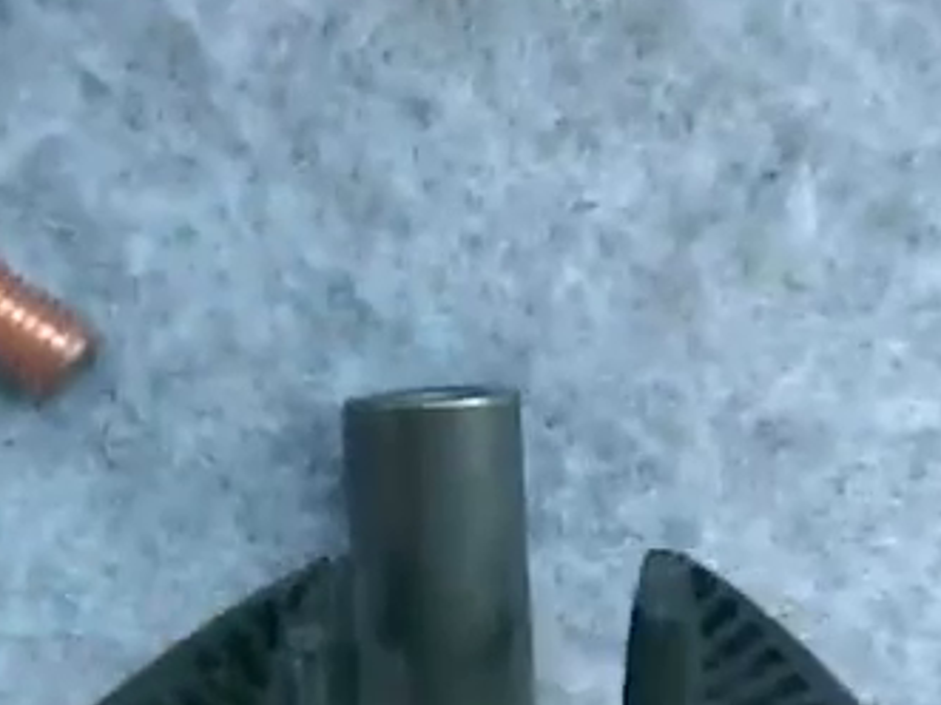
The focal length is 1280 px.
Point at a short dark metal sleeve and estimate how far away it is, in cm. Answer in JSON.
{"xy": [436, 493], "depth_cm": 11.9}
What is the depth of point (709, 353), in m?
0.141
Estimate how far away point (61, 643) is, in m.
0.142
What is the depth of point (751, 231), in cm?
14.1
